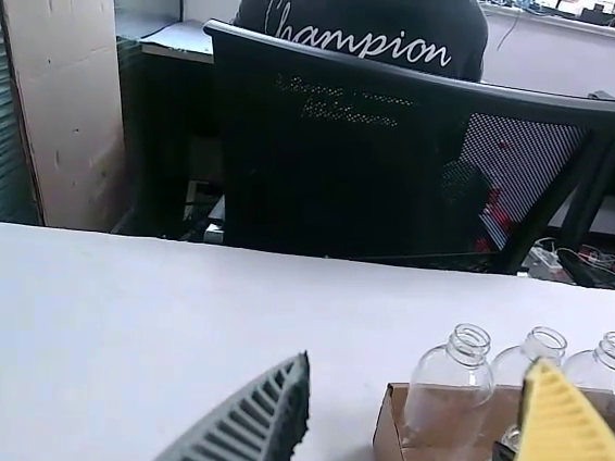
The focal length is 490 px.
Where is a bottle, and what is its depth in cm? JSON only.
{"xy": [452, 385], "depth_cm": 24.2}
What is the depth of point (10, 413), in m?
0.288
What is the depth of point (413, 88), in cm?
47.5
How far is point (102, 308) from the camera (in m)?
0.380
